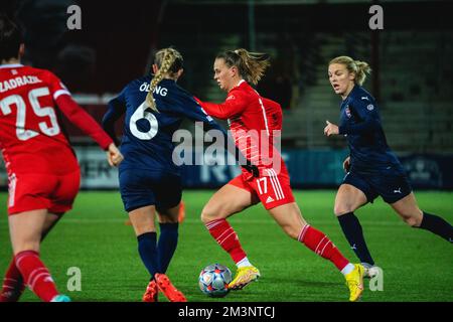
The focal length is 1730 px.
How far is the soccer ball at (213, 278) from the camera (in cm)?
1545.3
